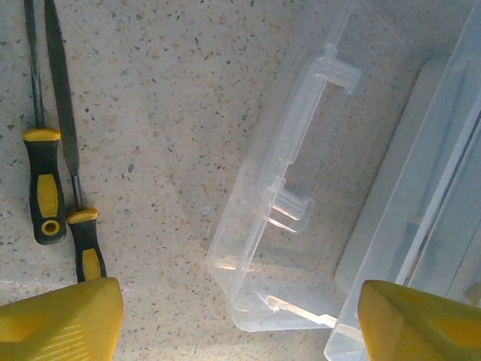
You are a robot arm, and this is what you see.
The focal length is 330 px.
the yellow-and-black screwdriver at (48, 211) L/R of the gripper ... left
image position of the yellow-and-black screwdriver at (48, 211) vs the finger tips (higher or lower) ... higher
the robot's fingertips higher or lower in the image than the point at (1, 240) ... lower
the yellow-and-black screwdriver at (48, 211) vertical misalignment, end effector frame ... 0.8 inches down
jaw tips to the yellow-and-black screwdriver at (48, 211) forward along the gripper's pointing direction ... 2.9 inches
